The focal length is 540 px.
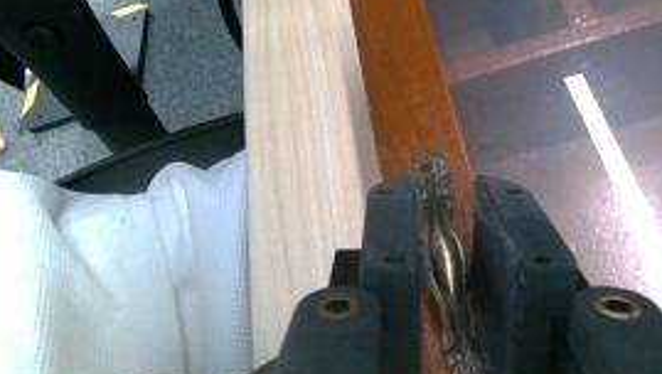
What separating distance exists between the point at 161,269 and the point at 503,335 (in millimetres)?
249

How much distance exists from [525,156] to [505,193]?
84 millimetres

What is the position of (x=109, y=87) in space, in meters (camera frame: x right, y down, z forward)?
(-0.174, -0.079, 0.450)

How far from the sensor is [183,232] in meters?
0.308

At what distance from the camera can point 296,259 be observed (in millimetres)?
202

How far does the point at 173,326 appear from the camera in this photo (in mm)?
281

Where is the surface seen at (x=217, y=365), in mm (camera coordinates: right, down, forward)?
(-53, 85, 261)

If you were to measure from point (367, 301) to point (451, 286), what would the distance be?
31mm

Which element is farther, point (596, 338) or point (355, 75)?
point (355, 75)

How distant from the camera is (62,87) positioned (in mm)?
445

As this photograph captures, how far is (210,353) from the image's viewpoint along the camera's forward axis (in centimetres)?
26.6

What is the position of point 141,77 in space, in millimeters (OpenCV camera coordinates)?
(-455, -267, 1368)

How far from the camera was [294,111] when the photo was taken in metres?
0.237

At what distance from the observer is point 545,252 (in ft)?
0.253

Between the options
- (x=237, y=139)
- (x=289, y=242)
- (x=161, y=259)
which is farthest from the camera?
(x=237, y=139)

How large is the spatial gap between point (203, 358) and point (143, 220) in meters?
0.095

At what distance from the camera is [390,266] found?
0.077 meters

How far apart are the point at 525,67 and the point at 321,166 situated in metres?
0.088

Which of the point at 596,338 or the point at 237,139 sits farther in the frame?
the point at 237,139

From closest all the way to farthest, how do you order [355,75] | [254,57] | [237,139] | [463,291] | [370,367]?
1. [370,367]
2. [463,291]
3. [355,75]
4. [254,57]
5. [237,139]

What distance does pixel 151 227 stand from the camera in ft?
1.045

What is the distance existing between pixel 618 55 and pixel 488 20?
0.159 ft
